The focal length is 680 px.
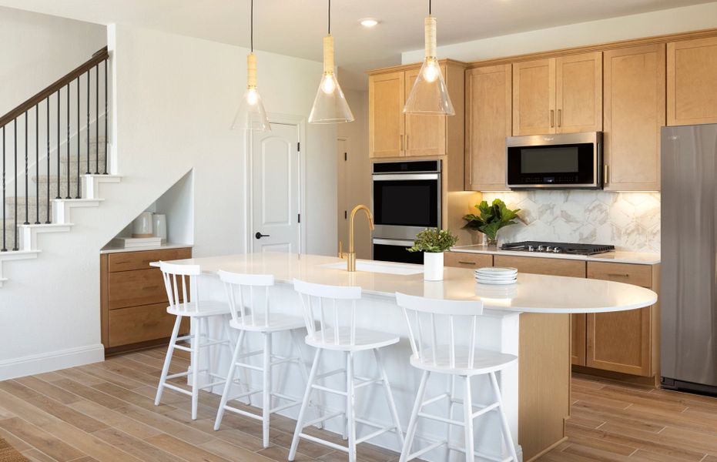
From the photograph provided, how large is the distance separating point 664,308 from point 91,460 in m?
3.59

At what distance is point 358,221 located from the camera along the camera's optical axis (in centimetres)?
921

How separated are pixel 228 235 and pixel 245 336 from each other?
209cm

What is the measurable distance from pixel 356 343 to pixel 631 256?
2630 millimetres

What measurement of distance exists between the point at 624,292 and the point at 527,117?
260 cm

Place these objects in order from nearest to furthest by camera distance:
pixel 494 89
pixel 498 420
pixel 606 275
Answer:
pixel 498 420
pixel 606 275
pixel 494 89

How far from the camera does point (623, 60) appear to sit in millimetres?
4840

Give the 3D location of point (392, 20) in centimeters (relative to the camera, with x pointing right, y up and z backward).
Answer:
(26, 160, -514)

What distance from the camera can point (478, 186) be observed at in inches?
225

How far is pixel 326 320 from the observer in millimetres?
3754

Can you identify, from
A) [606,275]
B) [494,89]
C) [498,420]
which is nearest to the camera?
[498,420]

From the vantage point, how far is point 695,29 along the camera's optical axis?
15.7ft

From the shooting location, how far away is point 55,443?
3.55 meters

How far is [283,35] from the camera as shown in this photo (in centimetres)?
567

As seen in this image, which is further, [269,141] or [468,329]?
[269,141]

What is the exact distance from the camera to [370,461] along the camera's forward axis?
3262 millimetres

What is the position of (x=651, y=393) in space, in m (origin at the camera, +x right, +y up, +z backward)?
(1.93, -1.06, -4.44)

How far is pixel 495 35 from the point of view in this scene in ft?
18.8

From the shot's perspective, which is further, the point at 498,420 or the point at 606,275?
the point at 606,275

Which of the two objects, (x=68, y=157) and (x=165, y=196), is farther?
(x=165, y=196)

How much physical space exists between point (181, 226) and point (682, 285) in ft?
13.3

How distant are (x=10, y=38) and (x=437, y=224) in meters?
4.04

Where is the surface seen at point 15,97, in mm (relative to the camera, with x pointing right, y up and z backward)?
(-3009, 1173, -5938)
